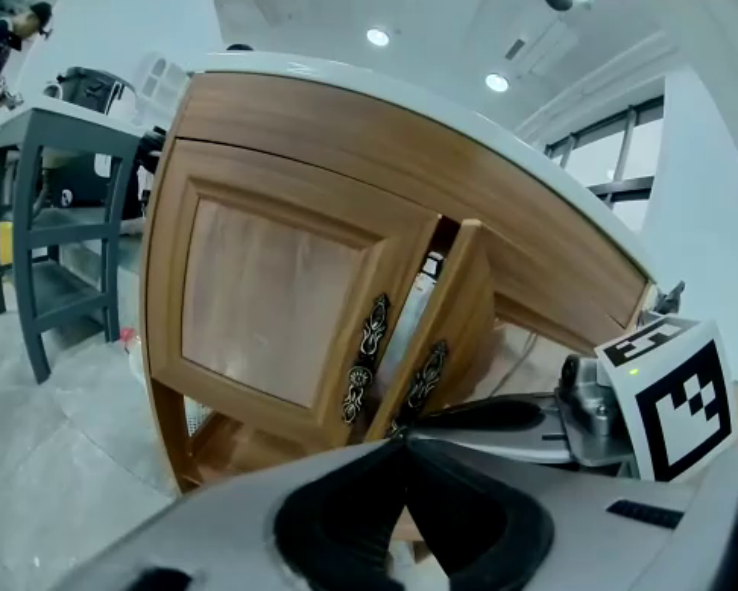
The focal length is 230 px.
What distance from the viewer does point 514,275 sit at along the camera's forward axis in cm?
18.2

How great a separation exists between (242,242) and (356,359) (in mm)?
148

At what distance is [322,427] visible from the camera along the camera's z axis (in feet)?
0.742

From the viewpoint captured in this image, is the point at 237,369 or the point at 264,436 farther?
the point at 264,436

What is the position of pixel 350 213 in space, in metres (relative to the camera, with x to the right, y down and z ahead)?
(-0.016, -0.066, 0.183)

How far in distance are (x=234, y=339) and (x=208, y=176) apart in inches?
6.13

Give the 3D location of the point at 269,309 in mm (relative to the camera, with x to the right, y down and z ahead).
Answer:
(-92, 11, 208)

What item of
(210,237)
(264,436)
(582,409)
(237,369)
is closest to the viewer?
(582,409)

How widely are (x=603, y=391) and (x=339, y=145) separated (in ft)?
0.821

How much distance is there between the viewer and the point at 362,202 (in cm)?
18.1

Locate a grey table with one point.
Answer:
(61, 184)

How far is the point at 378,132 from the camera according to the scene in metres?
0.168

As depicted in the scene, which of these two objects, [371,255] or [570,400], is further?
[371,255]

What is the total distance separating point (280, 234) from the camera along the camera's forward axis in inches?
7.64

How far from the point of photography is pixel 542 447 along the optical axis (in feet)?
0.249

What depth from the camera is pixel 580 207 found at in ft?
0.530

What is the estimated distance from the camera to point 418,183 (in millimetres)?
174

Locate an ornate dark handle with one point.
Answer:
(427, 374)

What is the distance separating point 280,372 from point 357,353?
0.085 meters
